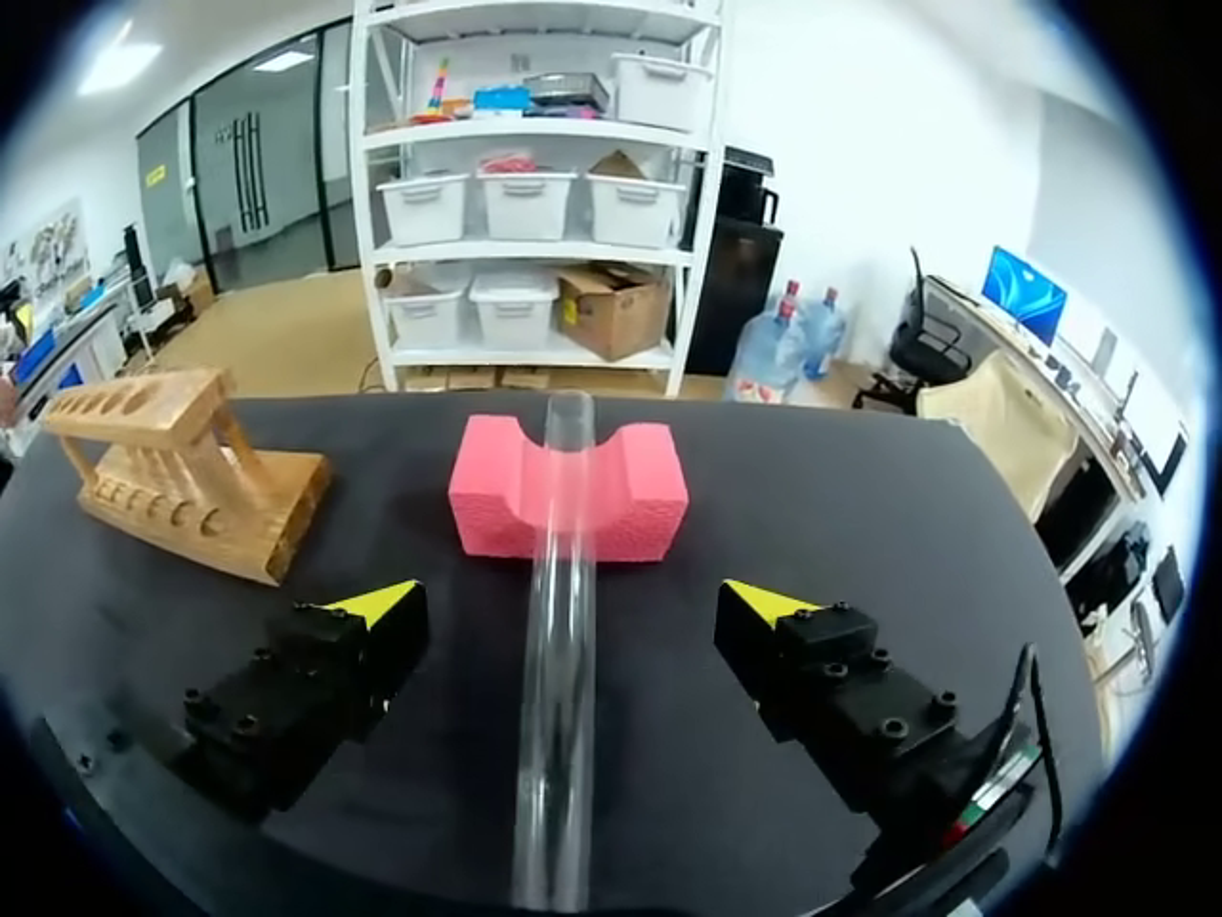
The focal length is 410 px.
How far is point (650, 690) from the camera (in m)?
0.118
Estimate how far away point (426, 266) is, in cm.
135.5
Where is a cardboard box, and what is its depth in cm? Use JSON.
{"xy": [613, 304], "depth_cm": 127.7}
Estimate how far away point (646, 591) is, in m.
0.148
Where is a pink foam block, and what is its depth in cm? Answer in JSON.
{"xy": [503, 476], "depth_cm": 13.6}
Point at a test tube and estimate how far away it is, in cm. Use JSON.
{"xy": [566, 587], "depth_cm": 11.1}
